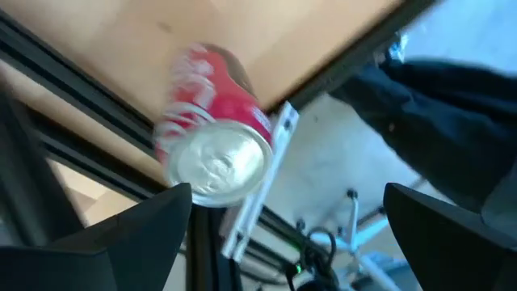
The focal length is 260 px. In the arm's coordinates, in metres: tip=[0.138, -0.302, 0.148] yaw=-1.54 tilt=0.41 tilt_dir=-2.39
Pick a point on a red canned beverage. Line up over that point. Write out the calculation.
Red canned beverage: at (212, 138)
Where the gripper would land: (260, 143)
Error right in the image: about -0.025 m
Error up in the image: about 0.005 m
Image right, in the arm's axes = (cos(yaw), sin(yaw)) = (cos(-1.54), sin(-1.54)) = (0.031, -1.000)
Image up, in the arm's axes = (-sin(yaw), cos(yaw)) = (1.000, 0.031)
Move = error right * image right + error up * image up = -0.025 * (0.031, -1.000) + 0.005 * (1.000, 0.031) = (0.004, 0.025) m
New position = tip + move = (0.138, -0.302) + (0.004, 0.025) = (0.142, -0.277) m
Distance to move = sqrt(0.004^2 + 0.025^2) = 0.025 m
Lined up before the move (within 0.02 m)? 0.025 >= 0.02, so no
